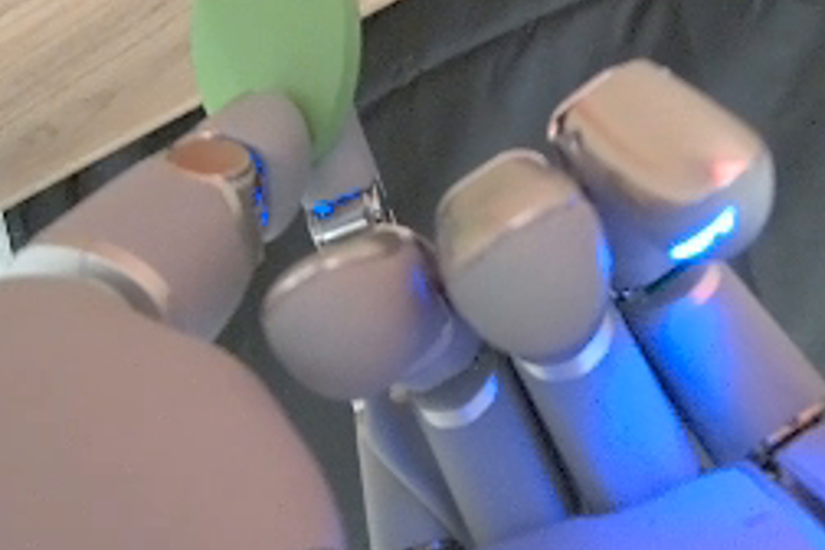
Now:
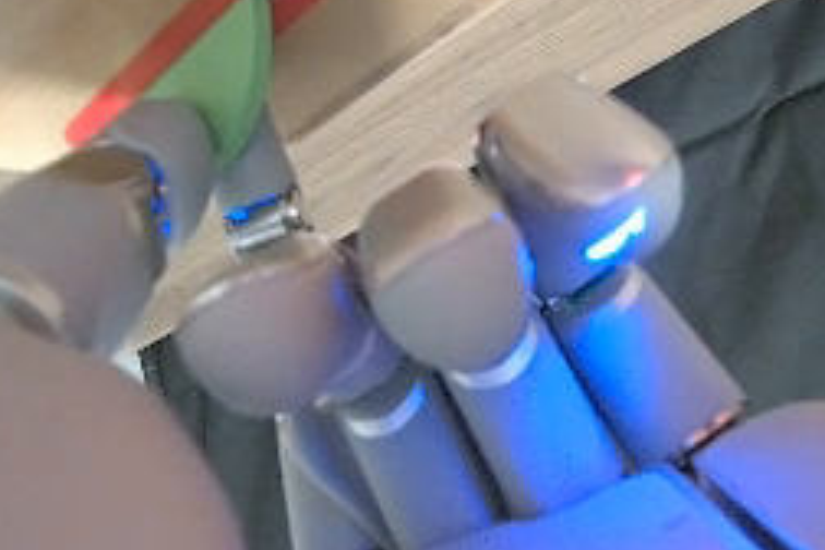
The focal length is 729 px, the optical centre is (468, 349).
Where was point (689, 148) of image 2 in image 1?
[578, 7]
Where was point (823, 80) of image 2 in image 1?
out of view
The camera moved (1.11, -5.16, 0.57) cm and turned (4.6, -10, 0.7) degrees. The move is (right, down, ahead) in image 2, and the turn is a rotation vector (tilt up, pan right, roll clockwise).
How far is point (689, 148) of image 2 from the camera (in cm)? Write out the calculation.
Match in image 1: (578, 7)
Lens distortion: small, but non-square pixels can throw off triangulation
Depth by eye ~ 47.3 cm
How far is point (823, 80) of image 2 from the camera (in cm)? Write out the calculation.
Match in image 1: out of view, so can't triangulate
Depth by eye ~ 43.1 cm
